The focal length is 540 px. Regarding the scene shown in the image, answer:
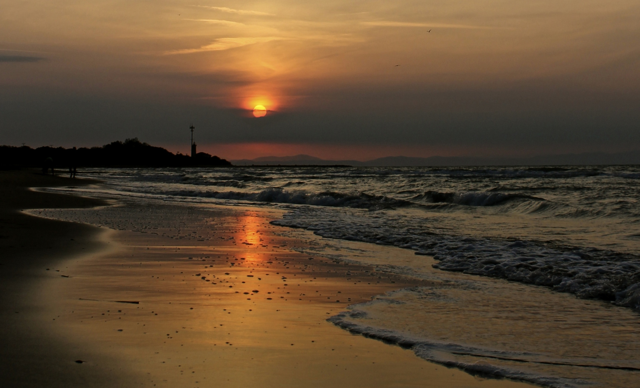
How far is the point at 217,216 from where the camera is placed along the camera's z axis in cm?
1584

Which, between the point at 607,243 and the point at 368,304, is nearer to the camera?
the point at 368,304

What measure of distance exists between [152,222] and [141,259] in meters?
5.52

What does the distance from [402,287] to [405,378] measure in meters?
3.06

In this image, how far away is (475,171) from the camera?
5656 centimetres

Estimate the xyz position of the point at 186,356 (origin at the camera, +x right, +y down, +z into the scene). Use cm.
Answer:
(-99, 120, 399)

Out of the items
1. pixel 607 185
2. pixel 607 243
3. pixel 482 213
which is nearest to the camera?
pixel 607 243

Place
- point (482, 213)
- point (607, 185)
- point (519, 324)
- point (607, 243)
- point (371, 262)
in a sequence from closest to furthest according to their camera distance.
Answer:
point (519, 324)
point (371, 262)
point (607, 243)
point (482, 213)
point (607, 185)

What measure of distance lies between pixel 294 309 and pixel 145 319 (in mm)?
1466

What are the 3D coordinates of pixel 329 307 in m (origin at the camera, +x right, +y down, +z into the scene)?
(0.10, 1.20, 5.68)

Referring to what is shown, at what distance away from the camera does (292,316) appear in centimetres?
525

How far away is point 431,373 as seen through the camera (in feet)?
12.7

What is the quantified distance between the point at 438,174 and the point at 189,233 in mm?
41523

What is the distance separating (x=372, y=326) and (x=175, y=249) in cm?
516

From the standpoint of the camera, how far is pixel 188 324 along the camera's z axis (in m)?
4.82

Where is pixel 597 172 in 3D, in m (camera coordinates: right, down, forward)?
(22.61, -1.77, 43.75)

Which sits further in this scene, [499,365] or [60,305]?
[60,305]

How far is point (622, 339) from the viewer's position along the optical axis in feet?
15.7

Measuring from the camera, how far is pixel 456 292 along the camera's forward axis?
656cm

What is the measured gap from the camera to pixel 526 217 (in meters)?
16.3

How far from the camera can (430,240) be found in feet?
35.0

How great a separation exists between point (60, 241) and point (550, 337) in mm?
8240

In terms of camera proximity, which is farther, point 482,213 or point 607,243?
point 482,213
